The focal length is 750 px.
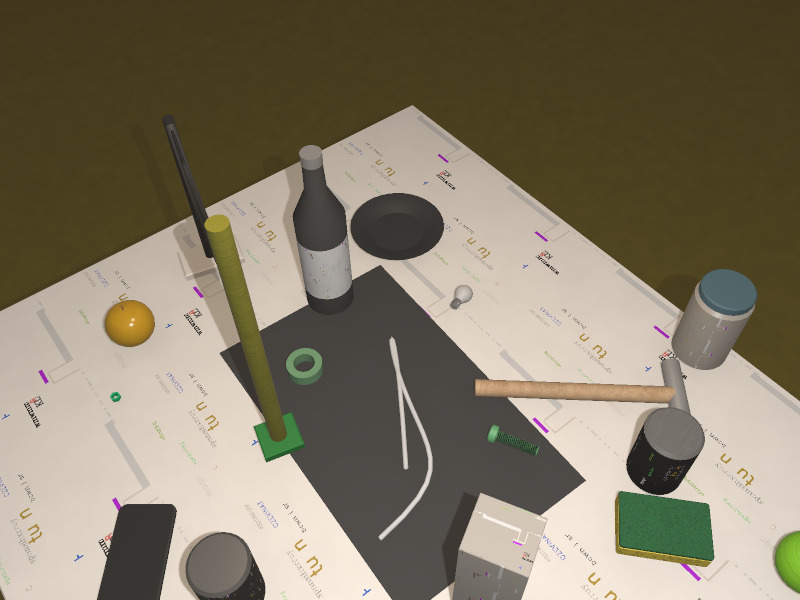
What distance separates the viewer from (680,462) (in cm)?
92.0

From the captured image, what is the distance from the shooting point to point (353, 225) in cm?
129.6

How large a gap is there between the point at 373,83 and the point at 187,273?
2.107 m

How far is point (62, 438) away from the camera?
1064 mm

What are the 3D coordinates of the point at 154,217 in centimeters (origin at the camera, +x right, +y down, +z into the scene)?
(-87.3, -29.3, 266.3)

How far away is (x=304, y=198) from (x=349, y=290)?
0.659 feet

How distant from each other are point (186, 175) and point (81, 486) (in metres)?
0.447

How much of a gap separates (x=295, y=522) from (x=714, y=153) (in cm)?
243.0

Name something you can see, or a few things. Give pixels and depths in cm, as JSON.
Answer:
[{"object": "can", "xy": [664, 450], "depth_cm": 91.8}]

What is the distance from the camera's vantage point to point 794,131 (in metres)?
2.907

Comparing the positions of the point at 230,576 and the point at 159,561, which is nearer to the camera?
the point at 230,576

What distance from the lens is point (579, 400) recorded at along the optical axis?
109.1 cm

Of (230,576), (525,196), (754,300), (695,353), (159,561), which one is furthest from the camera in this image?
(525,196)

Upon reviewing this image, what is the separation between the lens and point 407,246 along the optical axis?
1.281 meters

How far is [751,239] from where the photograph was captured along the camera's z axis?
8.380 ft

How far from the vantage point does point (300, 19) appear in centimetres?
345.8

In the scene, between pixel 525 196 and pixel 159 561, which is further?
pixel 525 196

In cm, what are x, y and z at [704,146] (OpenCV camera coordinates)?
(116.3, -58.6, 285.9)
